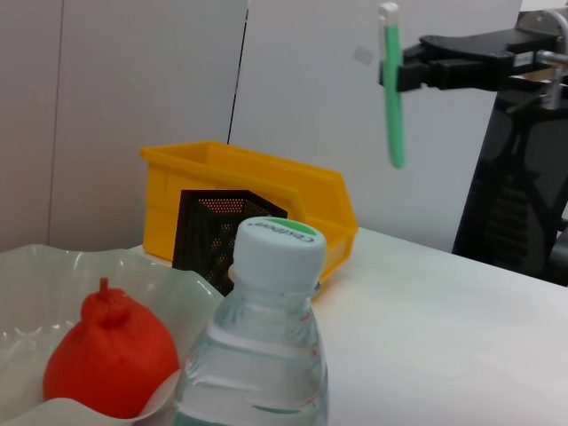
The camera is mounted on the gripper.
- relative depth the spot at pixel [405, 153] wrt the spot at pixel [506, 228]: -0.82 m.
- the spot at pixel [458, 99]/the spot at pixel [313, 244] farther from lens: The spot at pixel [458, 99].
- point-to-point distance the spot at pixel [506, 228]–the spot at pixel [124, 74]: 1.37 m.
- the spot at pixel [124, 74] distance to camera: 0.62 m.
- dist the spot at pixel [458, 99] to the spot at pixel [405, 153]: 0.11 m.
